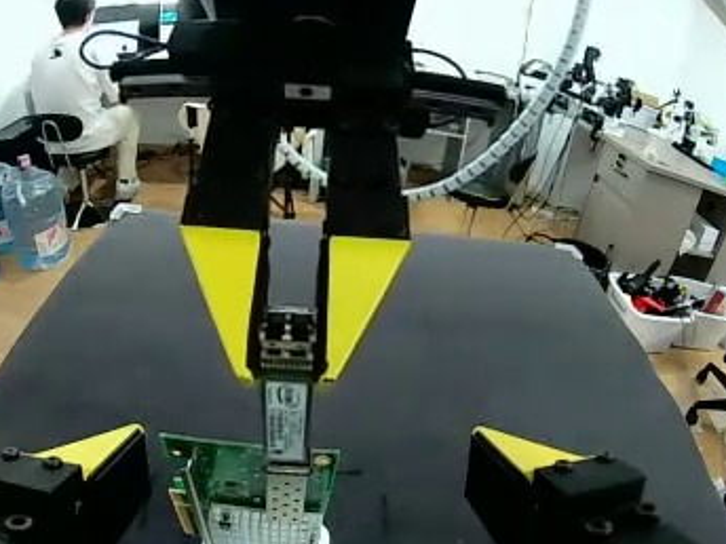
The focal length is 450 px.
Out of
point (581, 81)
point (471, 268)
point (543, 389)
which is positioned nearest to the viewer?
point (543, 389)

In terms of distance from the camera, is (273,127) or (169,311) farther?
(169,311)

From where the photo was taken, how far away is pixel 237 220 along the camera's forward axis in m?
0.106

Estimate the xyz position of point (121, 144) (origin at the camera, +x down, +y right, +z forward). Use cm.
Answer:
(-67.9, -124.8, 200.9)

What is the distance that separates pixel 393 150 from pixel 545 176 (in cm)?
277.7

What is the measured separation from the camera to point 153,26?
2315 millimetres

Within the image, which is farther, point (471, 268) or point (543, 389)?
point (471, 268)

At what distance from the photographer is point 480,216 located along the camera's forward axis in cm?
256.4

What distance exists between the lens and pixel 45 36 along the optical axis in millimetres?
1948

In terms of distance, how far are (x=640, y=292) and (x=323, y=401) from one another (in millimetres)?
1809

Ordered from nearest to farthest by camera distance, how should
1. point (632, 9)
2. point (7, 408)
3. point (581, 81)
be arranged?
point (7, 408) → point (581, 81) → point (632, 9)

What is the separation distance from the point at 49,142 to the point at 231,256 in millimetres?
2154

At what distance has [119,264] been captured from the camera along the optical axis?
1.521ft

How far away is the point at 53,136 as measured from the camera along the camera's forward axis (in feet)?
5.301

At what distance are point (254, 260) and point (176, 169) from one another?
2898 millimetres

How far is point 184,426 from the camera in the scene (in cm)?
30.7

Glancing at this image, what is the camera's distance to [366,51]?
0.134 m

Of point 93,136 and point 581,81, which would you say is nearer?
point 93,136

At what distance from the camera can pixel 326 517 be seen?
26.6 cm

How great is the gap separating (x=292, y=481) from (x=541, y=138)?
8.911 feet

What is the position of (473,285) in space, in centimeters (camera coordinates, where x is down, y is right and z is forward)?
(1.6, 13.4, 52.5)

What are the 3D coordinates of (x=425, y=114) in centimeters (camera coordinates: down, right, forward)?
(-5.6, 2.3, 15.3)

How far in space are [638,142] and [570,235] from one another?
0.918m
